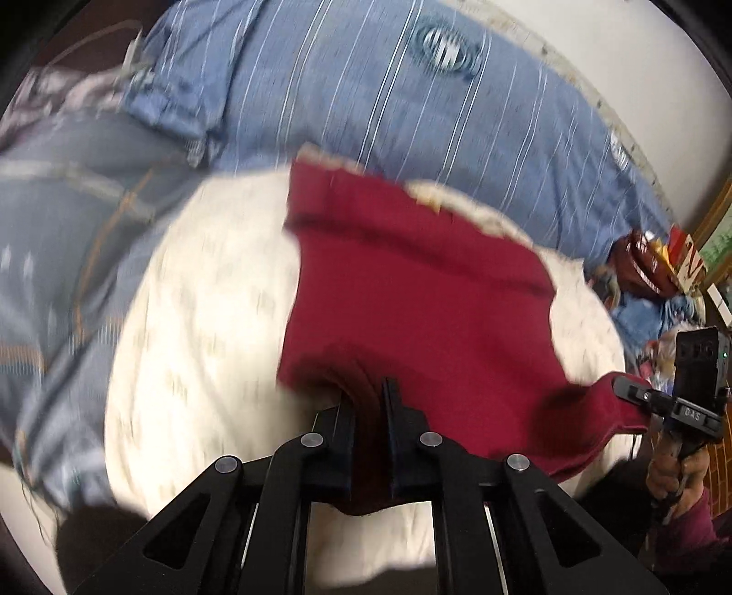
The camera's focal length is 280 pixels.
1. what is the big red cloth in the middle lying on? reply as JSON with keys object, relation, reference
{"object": "red cloth", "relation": "on", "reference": "cream cover"}
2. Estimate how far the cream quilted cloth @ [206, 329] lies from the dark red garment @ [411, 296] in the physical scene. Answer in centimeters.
19.9
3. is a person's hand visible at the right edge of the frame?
Yes, a hand is visible there holding a black device.
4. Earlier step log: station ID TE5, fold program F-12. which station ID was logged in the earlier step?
The logged station ID was TE5.
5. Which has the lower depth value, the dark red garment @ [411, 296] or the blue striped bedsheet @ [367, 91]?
dark red garment
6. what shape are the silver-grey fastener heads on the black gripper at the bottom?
small and round
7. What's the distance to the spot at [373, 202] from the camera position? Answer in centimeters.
36.0
